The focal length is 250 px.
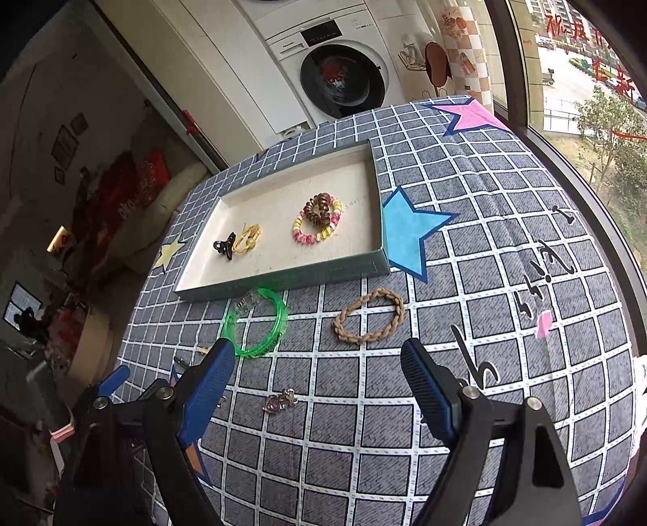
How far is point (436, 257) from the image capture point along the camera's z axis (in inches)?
8.20

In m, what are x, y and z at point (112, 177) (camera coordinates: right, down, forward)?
(-1.943, -0.938, 1.632)

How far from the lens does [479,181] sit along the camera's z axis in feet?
0.74

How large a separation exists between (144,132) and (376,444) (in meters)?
2.26

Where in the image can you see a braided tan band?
[369, 316]

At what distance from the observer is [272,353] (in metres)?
0.23

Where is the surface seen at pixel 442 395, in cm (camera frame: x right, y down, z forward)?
(4.2, 4.0, 6.9)

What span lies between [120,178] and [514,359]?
261.6 cm

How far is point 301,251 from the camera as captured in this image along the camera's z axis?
0.930 ft

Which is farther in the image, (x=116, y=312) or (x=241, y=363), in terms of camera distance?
(x=116, y=312)

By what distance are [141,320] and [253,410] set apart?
0.35 m

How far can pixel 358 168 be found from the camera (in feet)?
1.08

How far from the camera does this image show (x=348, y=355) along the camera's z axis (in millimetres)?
195

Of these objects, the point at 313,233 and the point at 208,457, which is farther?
the point at 313,233

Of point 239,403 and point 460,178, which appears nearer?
point 239,403

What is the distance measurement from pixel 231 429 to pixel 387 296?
19.5 cm

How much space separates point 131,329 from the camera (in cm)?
40.1

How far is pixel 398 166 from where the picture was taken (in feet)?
0.98
